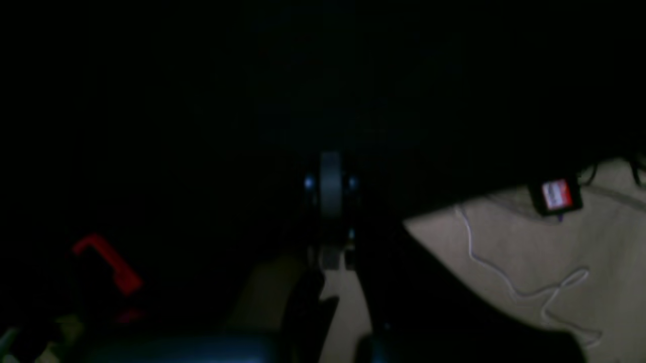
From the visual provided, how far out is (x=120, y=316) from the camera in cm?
20.1

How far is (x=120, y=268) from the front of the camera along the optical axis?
210mm

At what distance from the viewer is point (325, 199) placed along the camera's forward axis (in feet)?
0.31

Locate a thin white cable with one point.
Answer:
(509, 282)

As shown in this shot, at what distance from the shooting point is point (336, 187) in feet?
0.31

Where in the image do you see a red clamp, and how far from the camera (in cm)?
[108, 259], 20.7 cm
